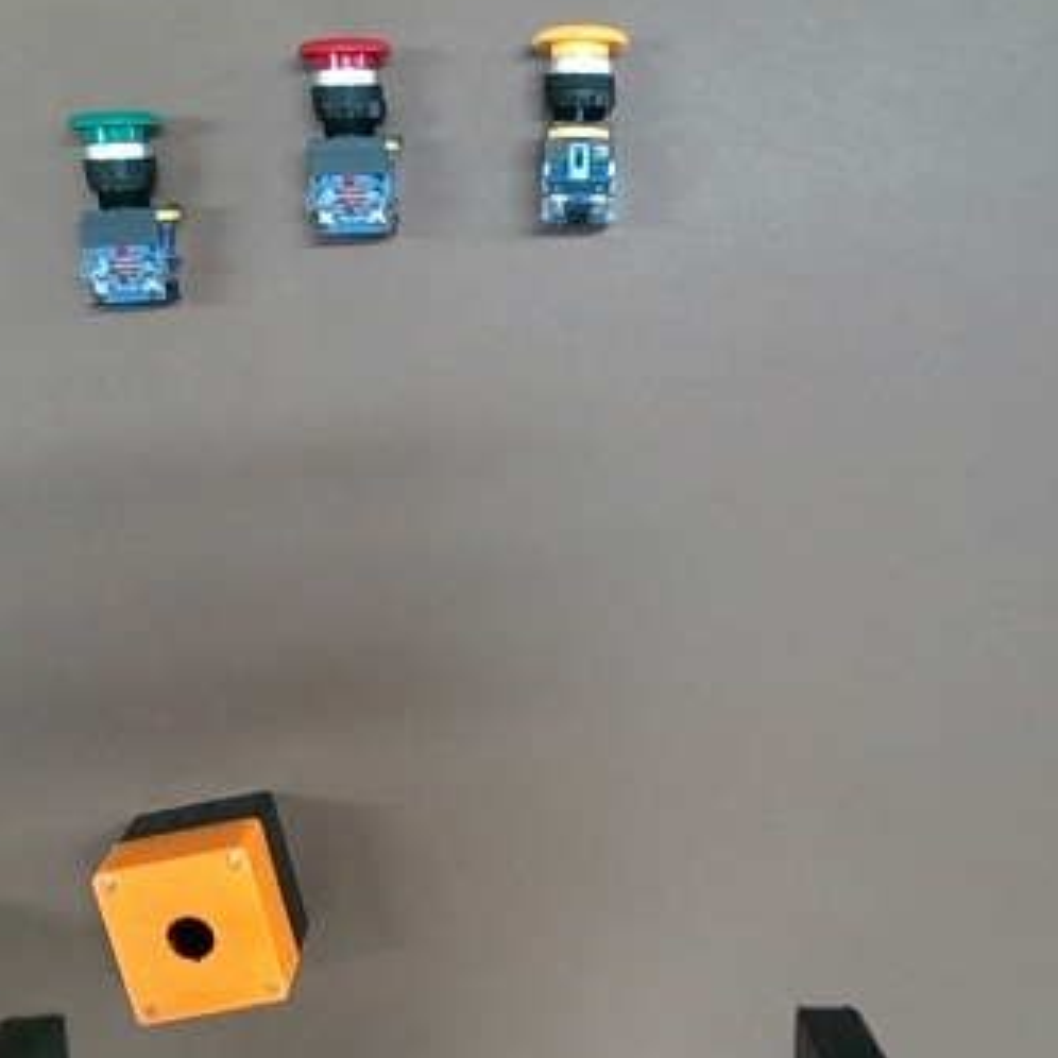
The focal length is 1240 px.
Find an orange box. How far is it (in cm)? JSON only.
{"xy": [199, 897], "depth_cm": 54.7}
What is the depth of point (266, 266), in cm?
54.0
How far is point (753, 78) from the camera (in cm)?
52.0
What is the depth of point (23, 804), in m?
0.602
